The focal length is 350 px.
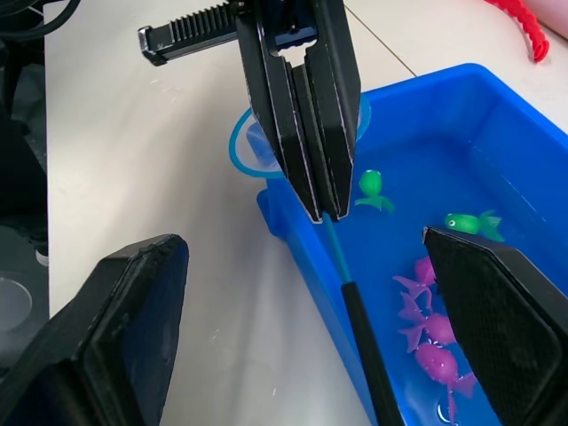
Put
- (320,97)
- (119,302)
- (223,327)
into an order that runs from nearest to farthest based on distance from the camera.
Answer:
(119,302) → (320,97) → (223,327)

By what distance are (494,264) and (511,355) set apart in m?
0.017

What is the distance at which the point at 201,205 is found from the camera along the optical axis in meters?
0.313

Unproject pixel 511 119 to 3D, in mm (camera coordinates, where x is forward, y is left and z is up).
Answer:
(266, -175, 72)

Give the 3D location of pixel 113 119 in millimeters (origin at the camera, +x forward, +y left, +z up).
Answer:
(380, 190, 102)

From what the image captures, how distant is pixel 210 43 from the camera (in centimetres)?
13.4

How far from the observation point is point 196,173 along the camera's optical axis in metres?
0.334

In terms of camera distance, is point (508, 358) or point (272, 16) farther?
point (272, 16)

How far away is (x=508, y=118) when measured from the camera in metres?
0.268

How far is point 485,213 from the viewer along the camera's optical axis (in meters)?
0.265

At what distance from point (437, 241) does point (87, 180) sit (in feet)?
1.102

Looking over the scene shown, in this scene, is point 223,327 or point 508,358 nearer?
point 508,358

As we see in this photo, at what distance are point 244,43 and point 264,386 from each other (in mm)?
207

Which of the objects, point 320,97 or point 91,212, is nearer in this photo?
point 320,97

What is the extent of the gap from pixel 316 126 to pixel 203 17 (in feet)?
0.219

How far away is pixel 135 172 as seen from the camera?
1.107 ft

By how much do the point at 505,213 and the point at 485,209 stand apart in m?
0.015

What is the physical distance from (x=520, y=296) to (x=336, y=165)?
6.0cm

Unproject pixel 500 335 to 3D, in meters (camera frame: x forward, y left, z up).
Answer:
(0.067, -0.041, -0.024)

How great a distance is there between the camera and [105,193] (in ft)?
1.062

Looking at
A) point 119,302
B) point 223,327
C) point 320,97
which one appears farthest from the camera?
point 223,327

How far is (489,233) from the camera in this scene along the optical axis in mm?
255

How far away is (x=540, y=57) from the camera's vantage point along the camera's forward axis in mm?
414
